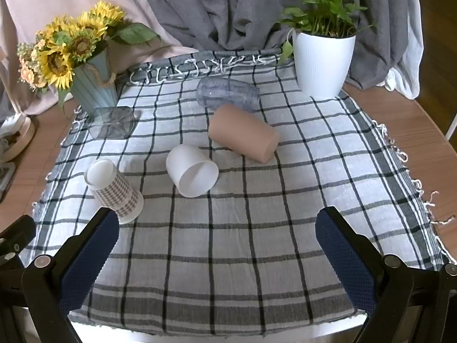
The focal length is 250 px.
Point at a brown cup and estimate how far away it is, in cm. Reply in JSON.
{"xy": [236, 129], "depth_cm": 39.2}
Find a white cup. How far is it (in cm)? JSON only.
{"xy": [192, 170], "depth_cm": 34.3}
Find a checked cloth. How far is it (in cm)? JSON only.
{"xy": [232, 260], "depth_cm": 29.3}
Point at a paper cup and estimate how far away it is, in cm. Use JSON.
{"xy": [112, 190], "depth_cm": 31.5}
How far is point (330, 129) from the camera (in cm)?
43.6
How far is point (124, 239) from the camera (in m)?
0.33
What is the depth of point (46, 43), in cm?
38.8
